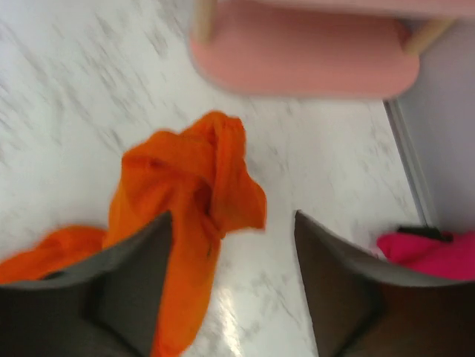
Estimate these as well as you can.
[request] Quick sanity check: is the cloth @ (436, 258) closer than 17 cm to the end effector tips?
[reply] no
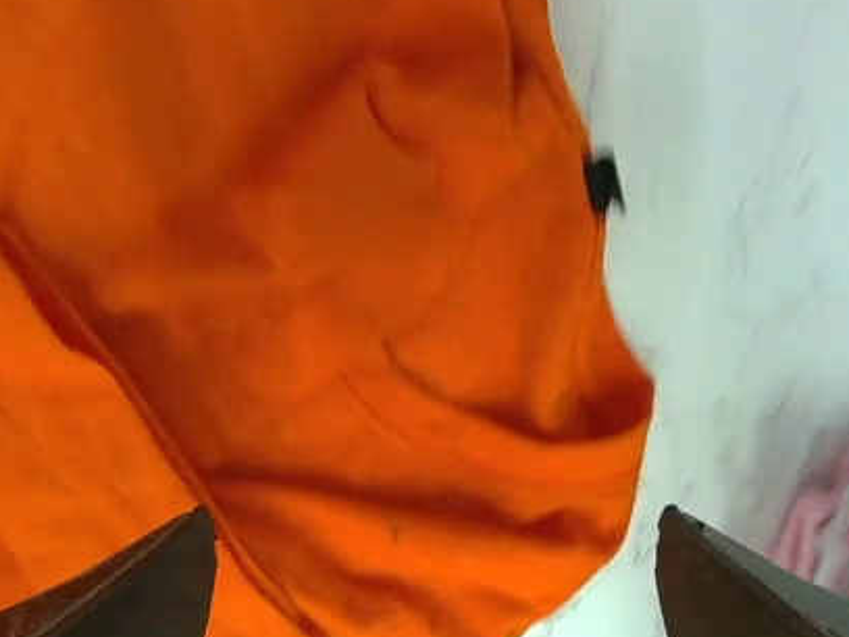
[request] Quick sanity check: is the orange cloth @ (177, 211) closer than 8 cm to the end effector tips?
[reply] no
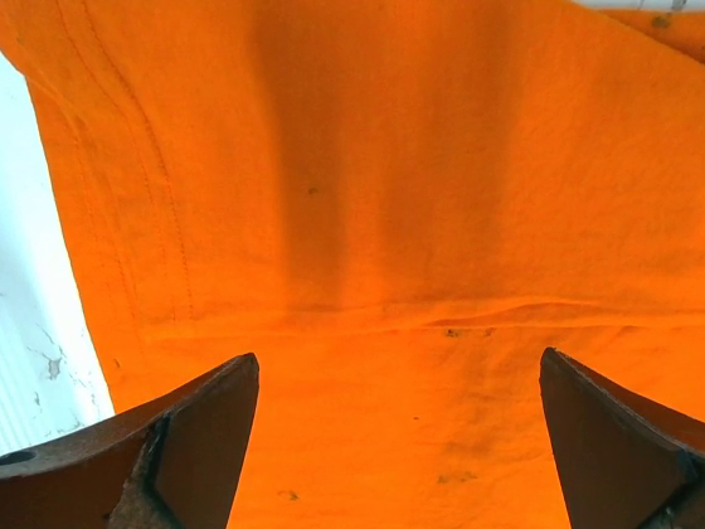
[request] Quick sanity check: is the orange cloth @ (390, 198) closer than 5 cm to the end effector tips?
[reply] no
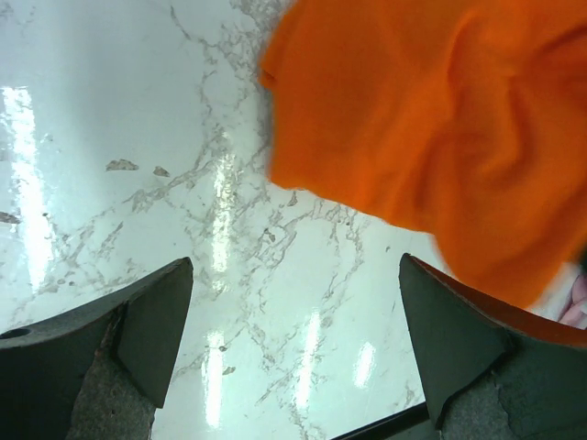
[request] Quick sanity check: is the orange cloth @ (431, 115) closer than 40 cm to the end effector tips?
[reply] yes
